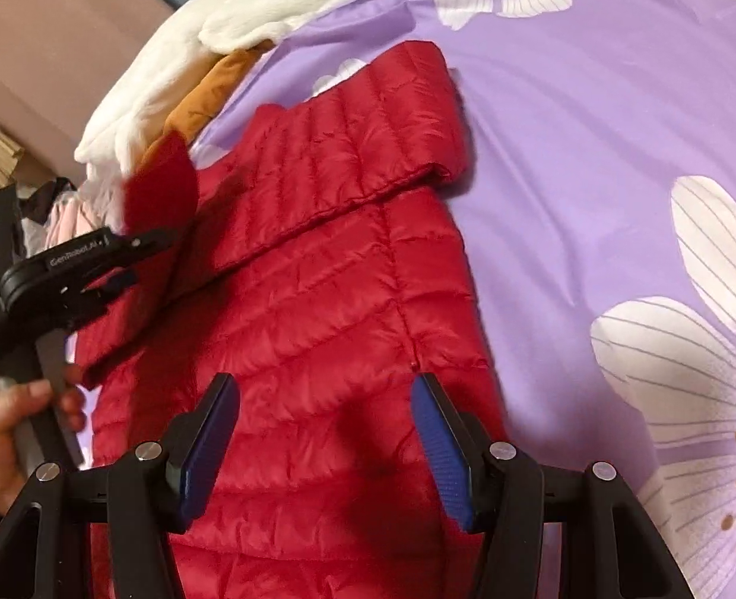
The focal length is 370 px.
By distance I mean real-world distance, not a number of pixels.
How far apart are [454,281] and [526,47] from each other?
0.23m

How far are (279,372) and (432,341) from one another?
8.4cm

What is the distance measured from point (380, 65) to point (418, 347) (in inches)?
8.84

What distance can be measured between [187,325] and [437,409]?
238mm

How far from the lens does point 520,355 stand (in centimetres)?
13.2

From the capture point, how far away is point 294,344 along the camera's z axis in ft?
0.61

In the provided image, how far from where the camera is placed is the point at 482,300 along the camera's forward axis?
0.15m

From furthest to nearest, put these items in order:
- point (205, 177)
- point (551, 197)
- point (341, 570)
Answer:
point (205, 177)
point (551, 197)
point (341, 570)

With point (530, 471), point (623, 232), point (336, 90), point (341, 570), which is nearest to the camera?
point (530, 471)

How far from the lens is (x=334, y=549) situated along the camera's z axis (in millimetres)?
117

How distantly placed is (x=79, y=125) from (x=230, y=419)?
1618 millimetres

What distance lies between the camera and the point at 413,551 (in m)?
0.10

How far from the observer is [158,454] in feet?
0.22

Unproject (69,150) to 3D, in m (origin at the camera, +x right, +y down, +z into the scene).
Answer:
(-1.277, -0.635, 1.066)

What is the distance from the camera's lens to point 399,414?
13.7cm

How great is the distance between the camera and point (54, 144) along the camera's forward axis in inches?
39.66

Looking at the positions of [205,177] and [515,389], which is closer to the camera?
[515,389]

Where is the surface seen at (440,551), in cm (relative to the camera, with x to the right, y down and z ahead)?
(2.7, 8.5, 10.0)

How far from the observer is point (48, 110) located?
87.7 centimetres

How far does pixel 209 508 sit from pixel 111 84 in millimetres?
1481

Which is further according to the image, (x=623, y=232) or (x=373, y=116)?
(x=373, y=116)

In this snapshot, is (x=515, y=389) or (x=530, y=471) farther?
(x=515, y=389)

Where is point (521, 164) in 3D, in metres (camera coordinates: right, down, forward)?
(0.088, -0.074, 0.181)
